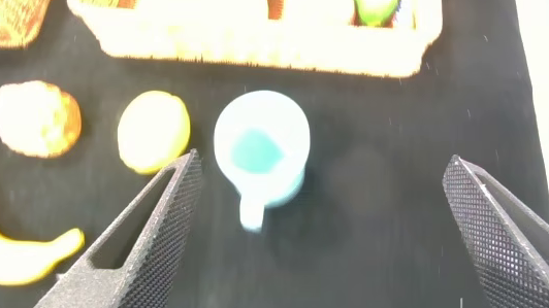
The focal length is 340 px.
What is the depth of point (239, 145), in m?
0.290
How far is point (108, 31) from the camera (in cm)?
37.5
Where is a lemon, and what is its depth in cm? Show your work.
Position in the image: (153, 131)
Edges: (117, 132), (190, 132)
Size in the image = 190 − 117 = 73 px
Actual size ≈ 7.0 cm
Depth = focal length × actual size ÷ size in the image = 340 × 7.0 ÷ 73 = 32.6 cm
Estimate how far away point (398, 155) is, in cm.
37.8
